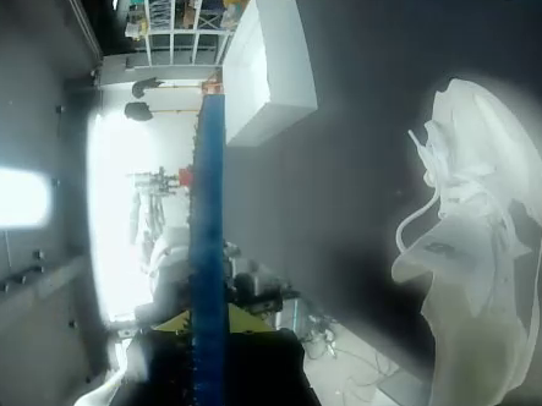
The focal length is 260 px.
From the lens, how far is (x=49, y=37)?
2.247 metres

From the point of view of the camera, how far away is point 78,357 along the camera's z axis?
3301 mm

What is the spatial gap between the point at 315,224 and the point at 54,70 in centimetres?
497.5

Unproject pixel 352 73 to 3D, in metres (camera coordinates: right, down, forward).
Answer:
(0.137, -0.199, 0.357)

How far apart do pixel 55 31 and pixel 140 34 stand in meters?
1.496

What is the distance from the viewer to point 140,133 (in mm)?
4297

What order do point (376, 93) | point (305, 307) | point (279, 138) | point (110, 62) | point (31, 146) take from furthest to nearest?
point (110, 62), point (31, 146), point (305, 307), point (279, 138), point (376, 93)

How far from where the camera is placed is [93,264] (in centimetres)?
387.2

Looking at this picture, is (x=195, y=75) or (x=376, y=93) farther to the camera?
(x=195, y=75)

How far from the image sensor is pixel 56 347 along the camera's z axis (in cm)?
267.0

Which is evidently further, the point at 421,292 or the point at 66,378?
the point at 66,378

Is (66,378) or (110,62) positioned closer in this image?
(66,378)

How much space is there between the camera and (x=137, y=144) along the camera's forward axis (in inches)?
168.37

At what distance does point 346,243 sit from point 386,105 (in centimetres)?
22.5

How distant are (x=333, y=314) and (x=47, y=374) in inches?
180.95

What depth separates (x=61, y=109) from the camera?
3473 millimetres

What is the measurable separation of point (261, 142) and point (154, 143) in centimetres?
427.5

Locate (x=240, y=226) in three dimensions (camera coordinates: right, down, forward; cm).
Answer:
(-12.9, 10.1, 108.9)

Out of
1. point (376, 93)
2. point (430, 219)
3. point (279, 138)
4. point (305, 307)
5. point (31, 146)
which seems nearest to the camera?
point (430, 219)

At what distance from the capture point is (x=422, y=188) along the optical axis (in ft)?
0.873

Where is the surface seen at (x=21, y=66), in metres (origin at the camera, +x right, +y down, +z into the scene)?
(-3.329, -2.038, 1.927)

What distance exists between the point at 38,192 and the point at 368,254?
456.0cm

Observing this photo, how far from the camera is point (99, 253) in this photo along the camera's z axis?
3.933m
